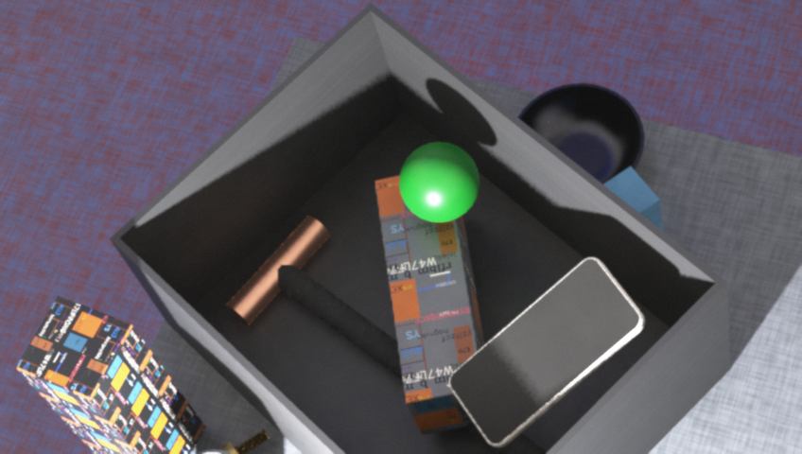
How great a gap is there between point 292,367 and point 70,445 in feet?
2.83

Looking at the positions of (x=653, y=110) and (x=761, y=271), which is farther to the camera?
(x=653, y=110)

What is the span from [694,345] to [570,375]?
0.10 m

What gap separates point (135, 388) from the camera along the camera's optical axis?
143.9 centimetres

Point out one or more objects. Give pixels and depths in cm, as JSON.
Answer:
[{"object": "hammer", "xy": [329, 308], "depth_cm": 158.7}, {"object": "phone", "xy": [546, 352], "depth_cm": 142.2}]

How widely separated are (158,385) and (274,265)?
189mm

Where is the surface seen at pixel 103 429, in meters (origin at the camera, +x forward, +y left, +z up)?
(1.454, 0.238, -0.162)

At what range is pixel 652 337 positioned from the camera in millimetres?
1550

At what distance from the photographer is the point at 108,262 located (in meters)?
2.49

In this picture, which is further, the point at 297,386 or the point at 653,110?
the point at 653,110

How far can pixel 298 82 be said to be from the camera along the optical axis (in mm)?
1539

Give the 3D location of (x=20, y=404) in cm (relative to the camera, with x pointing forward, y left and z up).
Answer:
(241.2, 50.5, -23.5)

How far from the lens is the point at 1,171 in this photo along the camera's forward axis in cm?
259.0

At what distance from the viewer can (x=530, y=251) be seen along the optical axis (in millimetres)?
1607

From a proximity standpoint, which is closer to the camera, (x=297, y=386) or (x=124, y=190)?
(x=297, y=386)

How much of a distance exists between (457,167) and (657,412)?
255 millimetres

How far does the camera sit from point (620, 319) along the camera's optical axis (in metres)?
1.40

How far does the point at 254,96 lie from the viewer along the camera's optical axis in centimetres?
257.4
